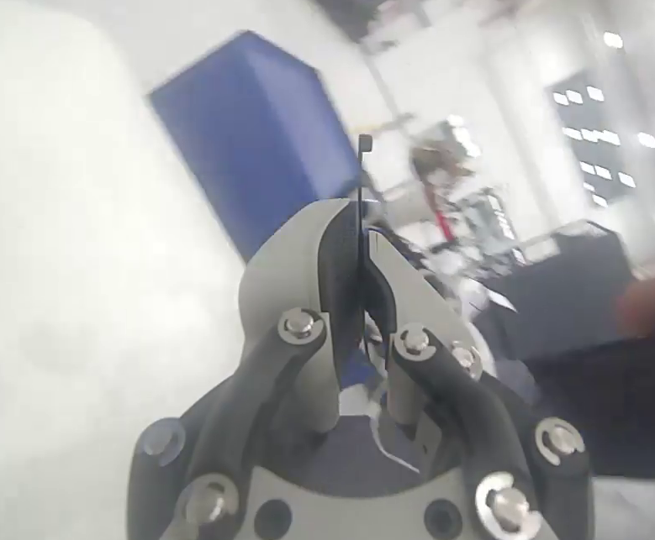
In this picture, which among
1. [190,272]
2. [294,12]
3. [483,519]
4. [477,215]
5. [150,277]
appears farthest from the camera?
[477,215]

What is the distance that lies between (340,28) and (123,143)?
22.834ft

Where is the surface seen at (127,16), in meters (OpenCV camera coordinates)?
(-0.949, -1.192, 1.858)

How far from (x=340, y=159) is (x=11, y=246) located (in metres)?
0.658

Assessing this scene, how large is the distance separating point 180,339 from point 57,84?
0.317 m

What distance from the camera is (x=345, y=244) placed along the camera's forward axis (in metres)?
0.121

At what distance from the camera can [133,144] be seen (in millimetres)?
525

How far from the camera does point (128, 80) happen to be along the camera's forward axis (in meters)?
0.562

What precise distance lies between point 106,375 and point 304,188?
394mm

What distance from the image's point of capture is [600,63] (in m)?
5.900

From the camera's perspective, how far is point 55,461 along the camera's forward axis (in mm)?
318

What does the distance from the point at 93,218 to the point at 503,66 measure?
767.7 cm

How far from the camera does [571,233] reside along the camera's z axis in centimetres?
212.9

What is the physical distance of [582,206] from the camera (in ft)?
20.963

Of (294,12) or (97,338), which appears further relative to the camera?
(294,12)

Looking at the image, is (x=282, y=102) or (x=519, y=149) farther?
(x=519, y=149)

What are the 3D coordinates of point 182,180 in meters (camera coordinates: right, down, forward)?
(-0.208, -0.129, 0.588)

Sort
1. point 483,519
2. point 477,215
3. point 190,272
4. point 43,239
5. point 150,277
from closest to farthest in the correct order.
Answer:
point 483,519 → point 43,239 → point 150,277 → point 190,272 → point 477,215

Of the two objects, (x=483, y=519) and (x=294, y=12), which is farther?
(x=294, y=12)

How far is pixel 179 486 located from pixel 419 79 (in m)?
7.848

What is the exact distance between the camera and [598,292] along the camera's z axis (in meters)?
1.715

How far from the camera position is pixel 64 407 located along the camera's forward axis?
0.340m

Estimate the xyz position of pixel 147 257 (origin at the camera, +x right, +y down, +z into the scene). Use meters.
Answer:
(-0.207, -0.015, 0.481)
